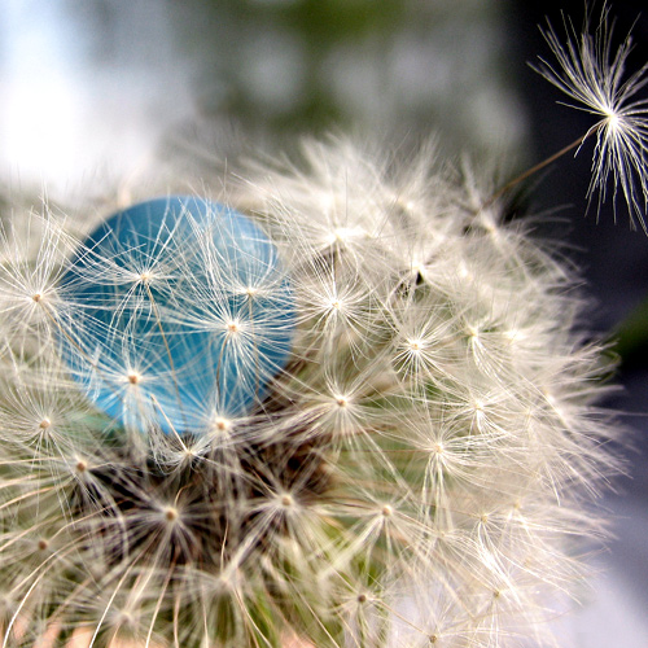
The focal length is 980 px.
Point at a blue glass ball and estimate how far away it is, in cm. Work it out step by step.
Pixel: (176, 315)
Endpoints: (135, 427), (218, 204)
Apparent size = sqrt((218 - 135)^2 + (427 - 204)^2) = 238 px
True size ≈ 1.5 cm
Depth = focal length * true size / apparent size = 980 * 1.5 / 238 = 6.2 cm
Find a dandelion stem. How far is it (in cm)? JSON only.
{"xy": [537, 167], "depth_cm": 6.9}
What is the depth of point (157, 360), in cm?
6.3
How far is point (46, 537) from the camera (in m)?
0.066
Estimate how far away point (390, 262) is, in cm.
6.9
